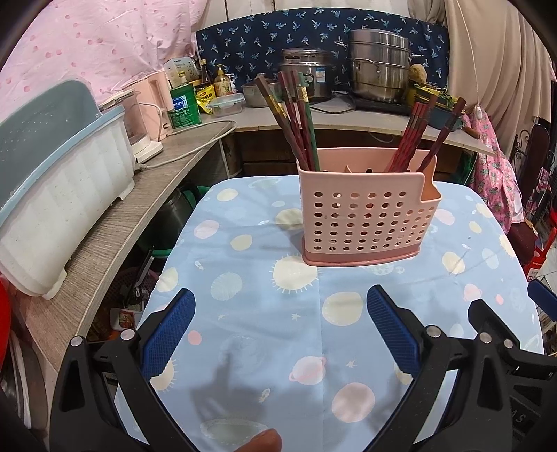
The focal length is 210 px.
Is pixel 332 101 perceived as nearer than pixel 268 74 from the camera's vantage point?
Yes

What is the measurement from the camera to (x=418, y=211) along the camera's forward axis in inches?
8.70

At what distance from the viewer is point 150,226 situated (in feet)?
1.875

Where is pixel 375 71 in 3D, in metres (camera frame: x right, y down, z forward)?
(0.374, -0.596, 0.608)

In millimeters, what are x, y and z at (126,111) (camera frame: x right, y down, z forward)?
(-435, -324, 429)

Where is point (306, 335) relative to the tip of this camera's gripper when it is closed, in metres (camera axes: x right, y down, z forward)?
(0.031, 0.093, 0.093)

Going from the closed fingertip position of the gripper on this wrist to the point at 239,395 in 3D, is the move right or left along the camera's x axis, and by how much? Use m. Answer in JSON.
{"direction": "left", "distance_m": 0.043}

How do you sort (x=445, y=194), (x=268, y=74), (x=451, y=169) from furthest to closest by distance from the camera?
1. (x=268, y=74)
2. (x=451, y=169)
3. (x=445, y=194)

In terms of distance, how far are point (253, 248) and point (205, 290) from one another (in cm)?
9.7

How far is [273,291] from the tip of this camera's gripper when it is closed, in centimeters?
15.0

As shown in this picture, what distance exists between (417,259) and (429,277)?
3.5cm

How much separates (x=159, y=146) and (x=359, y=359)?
0.651 meters

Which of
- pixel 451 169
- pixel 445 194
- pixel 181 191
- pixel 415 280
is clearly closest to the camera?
pixel 415 280

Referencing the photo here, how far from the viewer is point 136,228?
29.8 cm

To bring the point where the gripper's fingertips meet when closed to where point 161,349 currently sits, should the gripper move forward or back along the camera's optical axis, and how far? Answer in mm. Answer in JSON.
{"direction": "back", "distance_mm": 62}

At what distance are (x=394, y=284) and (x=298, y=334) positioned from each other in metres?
0.143

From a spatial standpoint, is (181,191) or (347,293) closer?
(347,293)

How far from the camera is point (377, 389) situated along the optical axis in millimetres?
162

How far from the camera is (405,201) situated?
8.30 inches

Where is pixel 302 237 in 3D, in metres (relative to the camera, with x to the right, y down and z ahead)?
(0.037, 0.020, 0.334)

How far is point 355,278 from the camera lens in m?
0.268

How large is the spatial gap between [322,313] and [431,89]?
1.101 m

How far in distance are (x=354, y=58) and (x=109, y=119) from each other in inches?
33.83

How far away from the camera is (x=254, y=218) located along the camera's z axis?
37.8cm

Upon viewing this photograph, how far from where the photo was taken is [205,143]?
1.697 feet

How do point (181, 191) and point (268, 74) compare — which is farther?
point (268, 74)

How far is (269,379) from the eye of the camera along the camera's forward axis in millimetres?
190
